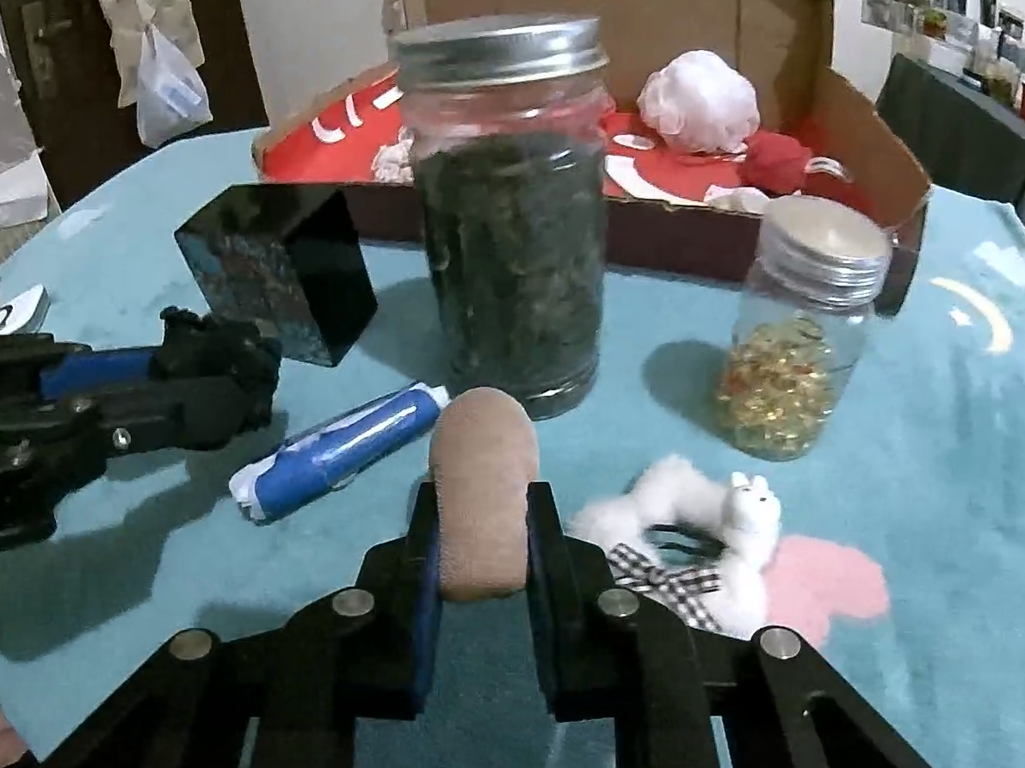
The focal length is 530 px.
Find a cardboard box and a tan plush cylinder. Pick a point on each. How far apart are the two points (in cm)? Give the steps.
Cardboard box: at (768, 27), depth: about 31.8 cm
Tan plush cylinder: at (482, 458), depth: about 10.8 cm
Difference across the image: about 37.2 cm
Depth difference = 31.8 - 10.8 = 21.0 cm
Total distance = sqrt(difference across the image^2 + depth difference^2) = sqrt(37.2^2 + 21.0^2) = 42.7 cm
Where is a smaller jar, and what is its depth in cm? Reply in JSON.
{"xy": [817, 275], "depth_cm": 11.7}
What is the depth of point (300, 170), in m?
0.31
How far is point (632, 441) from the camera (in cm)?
17.2
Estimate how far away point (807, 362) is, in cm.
13.3
